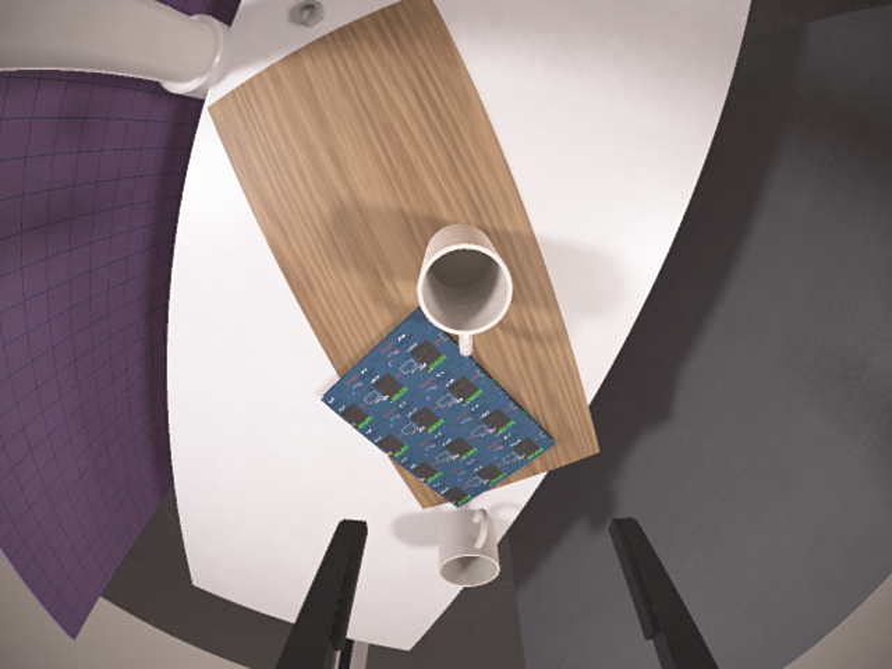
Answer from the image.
Q1. The gripper needs to line up with the nut; what side-to-side move does that take?
Options: right: 0.154 meters | left: 0.154 meters
A1. left: 0.154 meters

Q2. Are the jaws nearer the mug @ (463, 283) or the mug @ (467, 542)?
Options: the mug @ (467, 542) | the mug @ (463, 283)
A2. the mug @ (463, 283)

Q3. Determine the lateral and vertical displacement of the end effector required to align it with the spot at pixel (618, 216) in the tool frame.
Options: right: 0.155 meters, then down: 0.058 meters | right: 0.155 meters, then up: 0.058 meters | left: 0.155 meters, then down: 0.058 meters | left: 0.155 meters, then up: 0.058 meters
A3. right: 0.155 meters, then up: 0.058 meters

Q4. how far forward along the gripper's pointing direction is the book relative to the finger tips
Options: 0.155 meters | 0.588 meters | 0.302 meters
A4. 0.302 meters

Q5. For the book, what's the left/right correction for the gripper?
Options: left: 0.029 meters | right: 0.029 meters
A5. left: 0.029 meters

